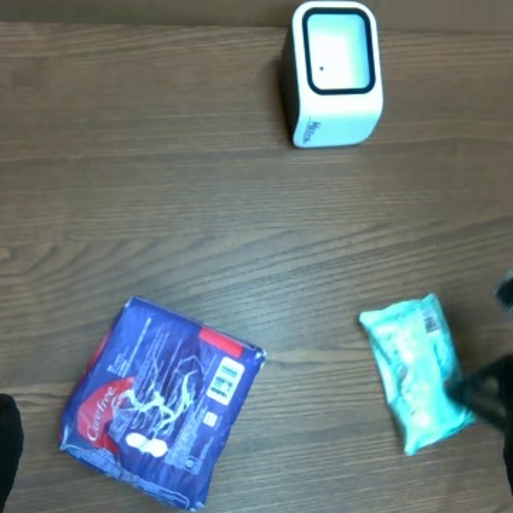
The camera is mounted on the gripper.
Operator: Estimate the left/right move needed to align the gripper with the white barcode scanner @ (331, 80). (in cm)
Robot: 7.3 centimeters right
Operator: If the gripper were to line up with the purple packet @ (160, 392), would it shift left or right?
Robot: left
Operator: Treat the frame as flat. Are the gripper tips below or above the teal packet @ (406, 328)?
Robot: below
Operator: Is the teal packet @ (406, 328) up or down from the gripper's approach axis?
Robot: down
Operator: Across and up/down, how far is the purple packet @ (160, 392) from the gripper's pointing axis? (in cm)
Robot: 7.1 centimeters left, 16.9 centimeters down
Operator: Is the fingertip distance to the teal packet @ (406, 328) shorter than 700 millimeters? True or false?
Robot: true
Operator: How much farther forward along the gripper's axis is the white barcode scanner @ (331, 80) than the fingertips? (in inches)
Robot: 16.1 inches
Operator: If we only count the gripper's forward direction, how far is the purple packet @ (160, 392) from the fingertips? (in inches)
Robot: 7.6 inches
